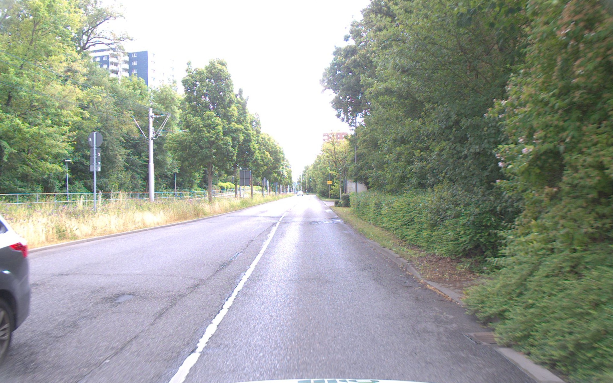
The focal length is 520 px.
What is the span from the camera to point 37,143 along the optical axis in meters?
39.1

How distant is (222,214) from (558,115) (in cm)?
2901

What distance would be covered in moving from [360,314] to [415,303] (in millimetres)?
1102

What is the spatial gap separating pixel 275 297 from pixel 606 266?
170 inches

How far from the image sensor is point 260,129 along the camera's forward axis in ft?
206

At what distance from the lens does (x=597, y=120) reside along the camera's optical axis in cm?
550

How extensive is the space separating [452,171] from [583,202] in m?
6.80

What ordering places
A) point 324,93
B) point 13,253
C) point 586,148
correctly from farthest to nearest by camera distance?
point 324,93 > point 586,148 > point 13,253

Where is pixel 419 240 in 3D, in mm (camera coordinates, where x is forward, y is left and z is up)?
(13225, -2755, -1271)

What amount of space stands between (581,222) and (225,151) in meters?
31.9

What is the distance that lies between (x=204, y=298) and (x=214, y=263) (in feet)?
11.9

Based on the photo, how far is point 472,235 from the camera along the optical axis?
9425mm

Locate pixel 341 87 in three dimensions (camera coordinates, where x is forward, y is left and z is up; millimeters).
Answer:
(28468, -1659, 5299)

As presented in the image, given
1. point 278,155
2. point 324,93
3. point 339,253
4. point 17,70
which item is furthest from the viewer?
point 278,155

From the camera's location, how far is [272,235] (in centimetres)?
1842

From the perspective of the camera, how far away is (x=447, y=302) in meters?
7.31

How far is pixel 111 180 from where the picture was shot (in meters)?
54.0

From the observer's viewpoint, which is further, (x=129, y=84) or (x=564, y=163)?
(x=129, y=84)

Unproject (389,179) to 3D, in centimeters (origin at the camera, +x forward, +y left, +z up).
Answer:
(1911, -289, 32)

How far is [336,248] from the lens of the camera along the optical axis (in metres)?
14.4

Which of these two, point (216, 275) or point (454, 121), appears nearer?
point (216, 275)

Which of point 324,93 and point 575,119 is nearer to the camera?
point 575,119

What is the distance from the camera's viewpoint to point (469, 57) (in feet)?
35.1
